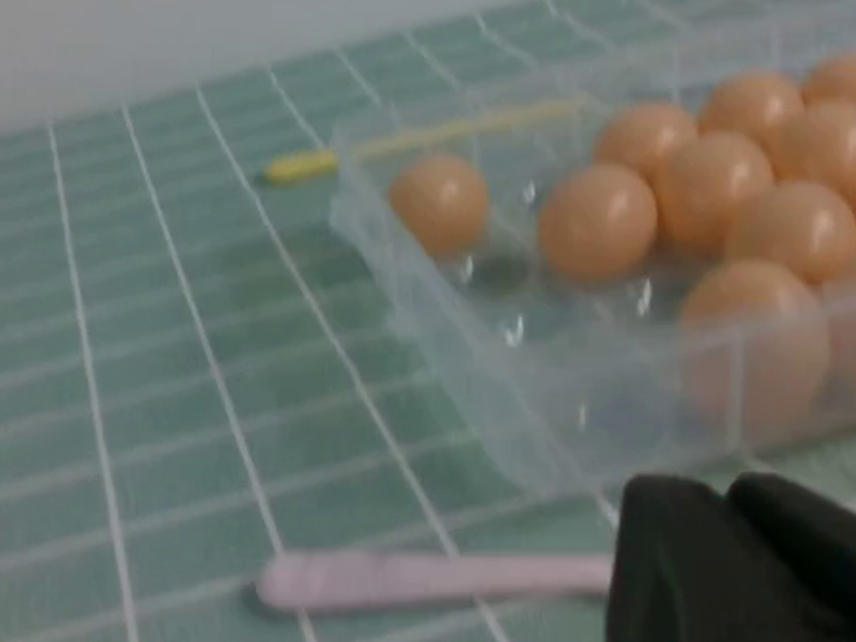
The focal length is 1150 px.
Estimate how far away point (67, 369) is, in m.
0.495
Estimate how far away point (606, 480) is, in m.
0.361
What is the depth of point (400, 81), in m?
0.714
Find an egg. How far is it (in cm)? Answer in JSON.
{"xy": [600, 214], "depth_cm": 45.4}
